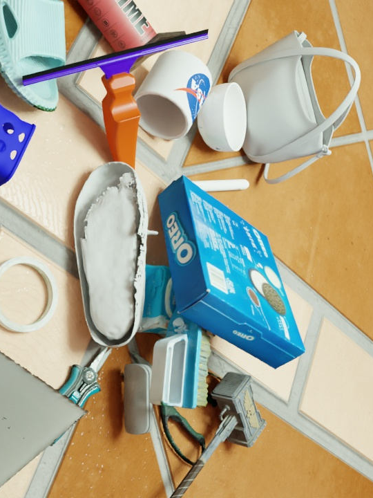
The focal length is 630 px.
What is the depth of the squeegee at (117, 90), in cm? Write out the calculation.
Edges: (22, 83), (208, 35)
Real size parallel to the image plane ≈ 25.5 cm
Apparent size = √((208 − 22)² + (83 − 35)²) = 192 px
Depth = focal length × real size / apparent size = 630 × 25.5 / 192 = 83.7 cm
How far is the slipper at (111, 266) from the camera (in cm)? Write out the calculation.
Edges: (111, 162), (111, 348)
Real size parallel to the image plane ≈ 24.4 cm
Apparent size = 348 − 162 = 186 px
Depth = focal length × real size / apparent size = 630 × 24.4 / 186 = 82.6 cm
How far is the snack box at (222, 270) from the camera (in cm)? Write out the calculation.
Edges: (187, 177), (246, 351)
Real size parallel to the image plane ≈ 25.7 cm
Apparent size = √((246 − 187)² + (351 − 177)²) = 184 px
Depth = focal length × real size / apparent size = 630 × 25.7 / 184 = 88.0 cm
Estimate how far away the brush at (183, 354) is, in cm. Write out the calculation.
Edges: (179, 313), (172, 406)
Real size parallel to the image plane ≈ 11.9 cm
Apparent size = √((179 − 172)² + (406 − 313)²) = 93 px
Depth = focal length × real size / apparent size = 630 × 11.9 / 93 = 80.6 cm
